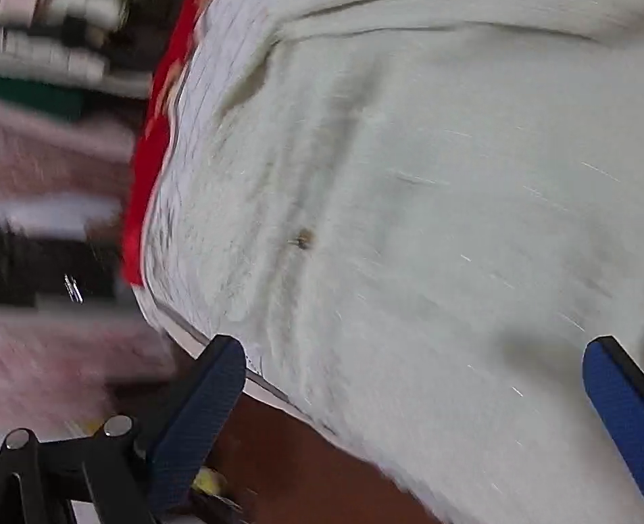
Seen from the camera, of the fluffy cream-white woollen garment at (509, 163) and the surface at (106, 59) the further one is the surface at (106, 59).
Of the surface at (284, 211) and the surface at (502, 191), the lower depth value goes to the surface at (502, 191).
The estimated distance from the surface at (502, 191) to the fluffy cream-white woollen garment at (509, 163) is 0.013 m.
